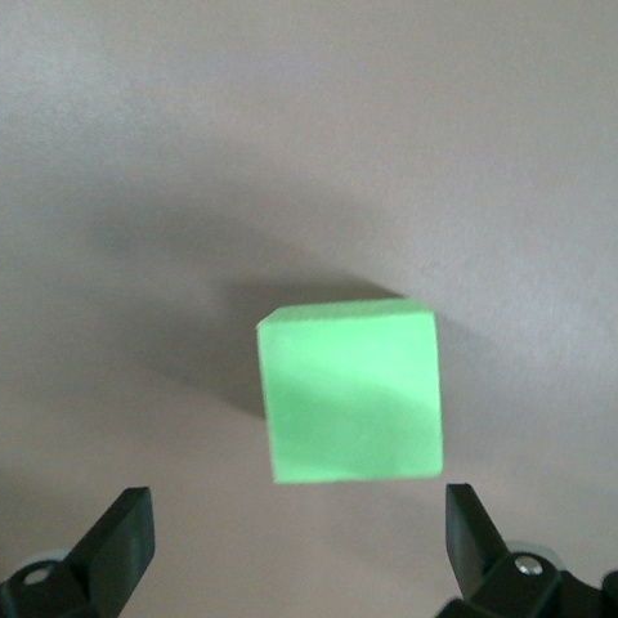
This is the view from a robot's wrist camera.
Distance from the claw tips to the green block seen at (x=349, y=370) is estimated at 4 centimetres.
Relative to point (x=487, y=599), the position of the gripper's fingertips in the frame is higher.
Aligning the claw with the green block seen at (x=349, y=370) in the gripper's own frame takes 2 centimetres to the right and 4 centimetres up.
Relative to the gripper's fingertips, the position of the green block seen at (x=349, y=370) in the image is higher.
